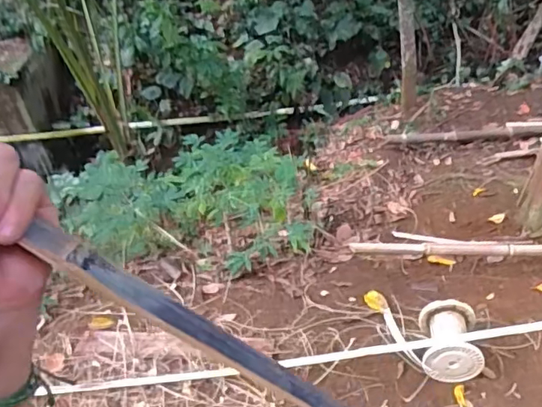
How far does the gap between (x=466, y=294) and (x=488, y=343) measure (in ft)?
0.998

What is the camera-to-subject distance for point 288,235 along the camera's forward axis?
93.36 inches

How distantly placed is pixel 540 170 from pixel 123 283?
2.233 meters

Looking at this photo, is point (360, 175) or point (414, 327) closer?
point (414, 327)

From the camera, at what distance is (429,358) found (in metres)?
1.594

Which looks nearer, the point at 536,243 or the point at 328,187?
the point at 536,243

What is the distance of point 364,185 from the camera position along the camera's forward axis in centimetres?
273.2

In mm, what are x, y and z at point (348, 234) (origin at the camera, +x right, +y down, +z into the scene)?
(373, 152, 2429)

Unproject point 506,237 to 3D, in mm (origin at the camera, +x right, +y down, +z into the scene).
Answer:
(1055, 155, 2206)

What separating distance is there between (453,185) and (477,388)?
1.264 metres

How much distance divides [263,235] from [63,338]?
940mm

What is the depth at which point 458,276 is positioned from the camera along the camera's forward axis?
2070 millimetres

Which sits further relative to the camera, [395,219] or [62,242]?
[395,219]

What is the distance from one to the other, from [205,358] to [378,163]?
149.4 cm

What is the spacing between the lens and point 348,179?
279.8cm

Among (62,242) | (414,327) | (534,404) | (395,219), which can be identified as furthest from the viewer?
(395,219)

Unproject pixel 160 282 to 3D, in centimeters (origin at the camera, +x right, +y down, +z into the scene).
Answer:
(-45.5, 33.6, 223.2)

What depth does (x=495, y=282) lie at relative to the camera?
79.52 inches

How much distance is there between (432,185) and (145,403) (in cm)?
174.8

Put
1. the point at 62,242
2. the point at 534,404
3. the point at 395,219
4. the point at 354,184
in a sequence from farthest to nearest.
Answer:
1. the point at 354,184
2. the point at 395,219
3. the point at 534,404
4. the point at 62,242

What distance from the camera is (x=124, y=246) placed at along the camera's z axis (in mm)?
2628

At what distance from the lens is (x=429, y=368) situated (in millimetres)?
1613

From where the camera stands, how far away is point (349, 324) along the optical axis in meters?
1.863
